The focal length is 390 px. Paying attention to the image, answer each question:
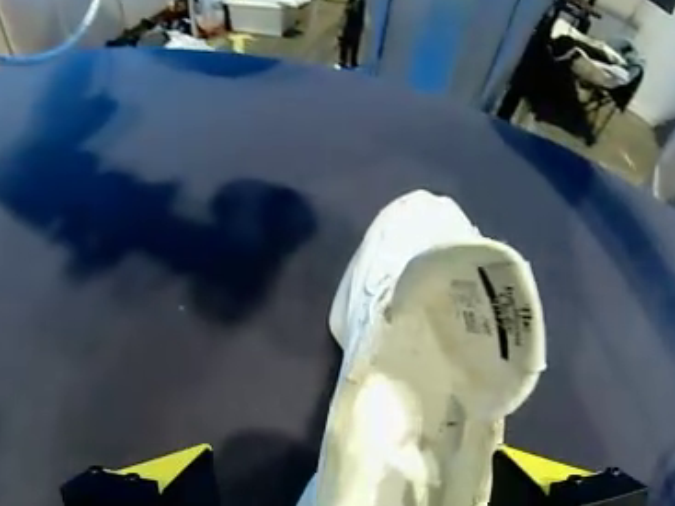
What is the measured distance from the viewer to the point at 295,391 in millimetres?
241

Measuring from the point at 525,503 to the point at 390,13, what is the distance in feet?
2.70

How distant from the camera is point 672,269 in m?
0.34

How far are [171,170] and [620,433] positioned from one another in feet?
1.52

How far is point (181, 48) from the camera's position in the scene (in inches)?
19.06

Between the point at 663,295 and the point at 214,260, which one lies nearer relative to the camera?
the point at 214,260

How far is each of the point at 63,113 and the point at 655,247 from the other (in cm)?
76.6

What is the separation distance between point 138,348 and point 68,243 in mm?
135

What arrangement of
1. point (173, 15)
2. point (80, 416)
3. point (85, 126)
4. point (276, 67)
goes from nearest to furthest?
1. point (80, 416)
2. point (85, 126)
3. point (276, 67)
4. point (173, 15)

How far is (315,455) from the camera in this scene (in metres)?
0.22

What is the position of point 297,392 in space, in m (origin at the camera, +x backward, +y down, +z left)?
(-0.240, 0.090, 0.027)

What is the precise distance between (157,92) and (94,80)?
0.14 m

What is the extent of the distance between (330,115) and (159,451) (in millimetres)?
352

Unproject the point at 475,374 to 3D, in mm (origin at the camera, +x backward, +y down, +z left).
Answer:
(-135, 45, -52)

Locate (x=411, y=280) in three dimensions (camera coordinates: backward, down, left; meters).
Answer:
(-0.128, 0.009, -0.025)

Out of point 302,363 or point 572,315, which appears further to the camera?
point 572,315

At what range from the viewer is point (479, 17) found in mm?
588

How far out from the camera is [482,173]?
375 millimetres

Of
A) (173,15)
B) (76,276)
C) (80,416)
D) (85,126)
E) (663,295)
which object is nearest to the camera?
(80,416)

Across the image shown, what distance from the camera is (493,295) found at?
4.54 inches

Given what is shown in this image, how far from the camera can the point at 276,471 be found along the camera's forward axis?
210mm

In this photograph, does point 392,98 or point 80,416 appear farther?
point 392,98

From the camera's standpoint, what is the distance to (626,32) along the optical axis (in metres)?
1.73
